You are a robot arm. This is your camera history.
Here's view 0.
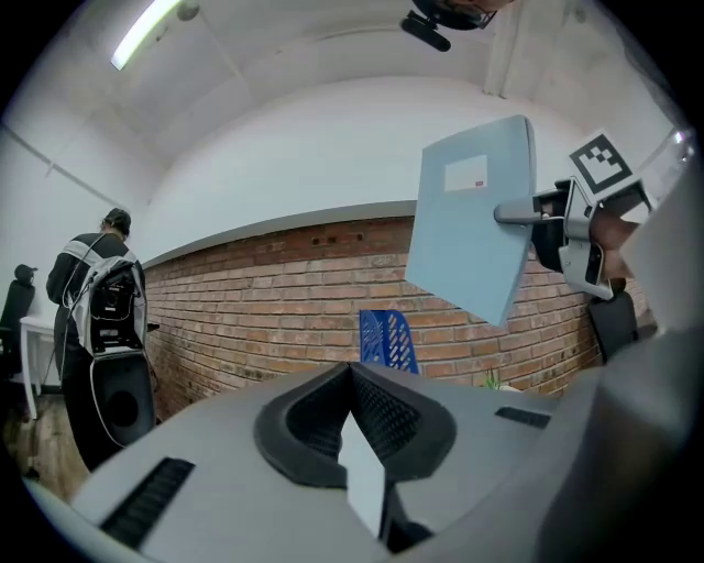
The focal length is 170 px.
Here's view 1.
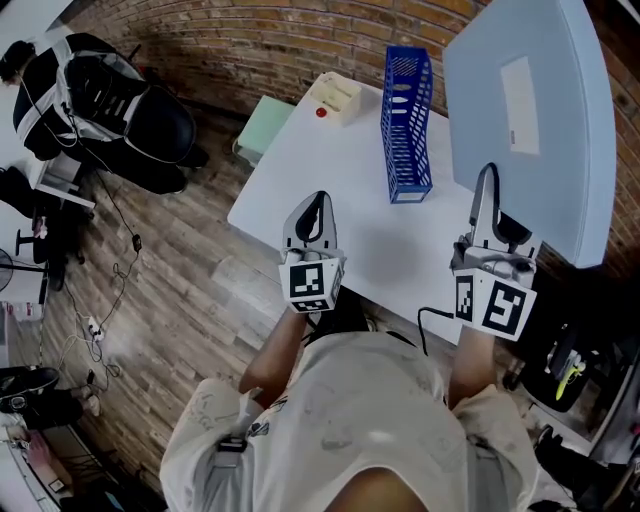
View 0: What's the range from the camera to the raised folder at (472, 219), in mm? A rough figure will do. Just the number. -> 226
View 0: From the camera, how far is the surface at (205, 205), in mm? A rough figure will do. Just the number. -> 760
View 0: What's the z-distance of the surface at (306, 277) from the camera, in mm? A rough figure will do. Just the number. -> 664
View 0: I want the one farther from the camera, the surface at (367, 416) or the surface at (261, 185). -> surface at (261, 185)
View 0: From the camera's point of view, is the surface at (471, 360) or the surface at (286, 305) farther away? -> surface at (286, 305)
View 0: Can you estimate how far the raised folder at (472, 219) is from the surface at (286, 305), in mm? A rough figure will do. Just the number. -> 661
